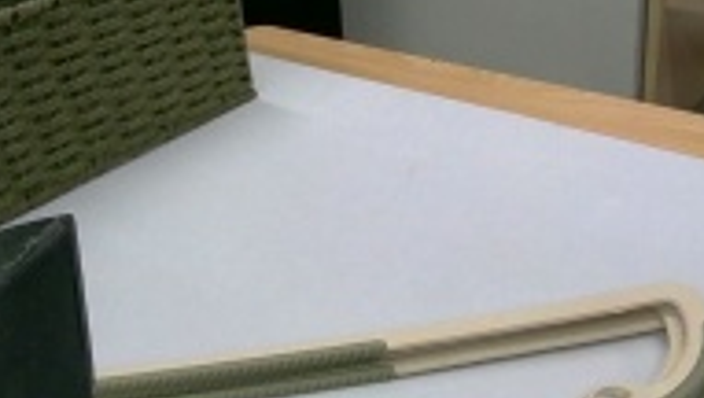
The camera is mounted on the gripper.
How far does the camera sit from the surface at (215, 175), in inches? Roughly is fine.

20 inches

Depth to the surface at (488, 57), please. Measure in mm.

1798 millimetres

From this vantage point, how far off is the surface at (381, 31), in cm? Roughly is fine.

196 centimetres

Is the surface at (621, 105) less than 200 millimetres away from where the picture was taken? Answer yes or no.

No

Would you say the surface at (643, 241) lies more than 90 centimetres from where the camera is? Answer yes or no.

No

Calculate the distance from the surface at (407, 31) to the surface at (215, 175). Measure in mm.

1463 millimetres

